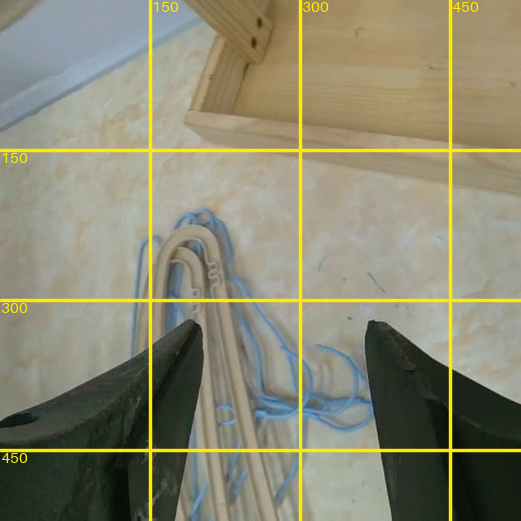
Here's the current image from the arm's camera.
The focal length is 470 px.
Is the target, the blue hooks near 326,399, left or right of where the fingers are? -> Right, no doubt.
